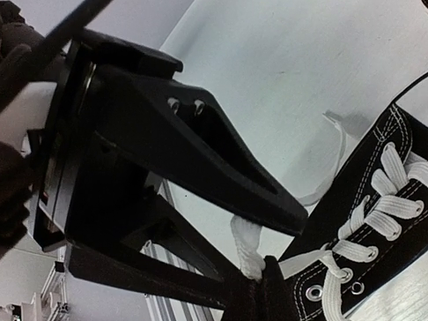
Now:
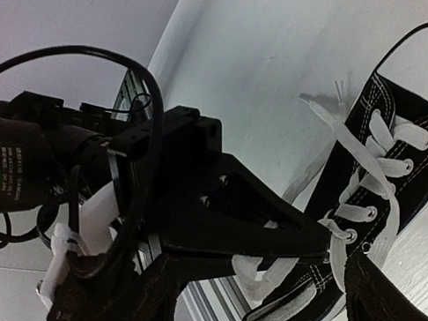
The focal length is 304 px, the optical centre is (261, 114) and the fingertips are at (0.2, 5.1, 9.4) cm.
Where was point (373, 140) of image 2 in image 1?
[384, 175]
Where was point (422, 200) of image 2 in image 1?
[425, 246]
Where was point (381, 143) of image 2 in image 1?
[393, 179]
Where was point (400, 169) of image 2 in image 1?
[409, 210]
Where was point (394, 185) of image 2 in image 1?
[400, 226]
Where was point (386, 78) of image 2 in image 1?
[405, 112]
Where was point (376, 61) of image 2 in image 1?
[396, 92]
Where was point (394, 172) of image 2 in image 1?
[403, 212]
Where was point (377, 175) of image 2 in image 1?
[384, 214]
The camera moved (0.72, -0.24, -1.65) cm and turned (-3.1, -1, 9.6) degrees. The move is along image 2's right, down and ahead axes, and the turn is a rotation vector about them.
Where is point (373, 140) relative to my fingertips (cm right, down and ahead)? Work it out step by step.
Match in image 1: (384, 175)
Lens distortion: too large to triangulate
Depth by eye ≈ 16.8 cm
Right of the camera ≈ 6.5 cm
Down from the camera ≈ 1.5 cm
Offset = (right, down, depth) - fingertips = (6.5, 1.5, 16.8) - (0.2, 5.1, 9.4) = (6.3, -3.6, 7.4) cm
Between the fingers? no
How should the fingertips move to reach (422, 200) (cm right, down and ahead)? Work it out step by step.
Match in image 1: (425, 246)
Lens distortion: too large to triangulate
Depth by eye ≈ 15.4 cm
Right of the camera ≈ 9.3 cm
Down from the camera ≈ 5.0 cm
Offset = (right, down, depth) - fingertips = (9.3, 5.0, 15.4) - (0.2, 5.1, 9.4) = (9.1, -0.1, 6.0) cm
Between the fingers? no
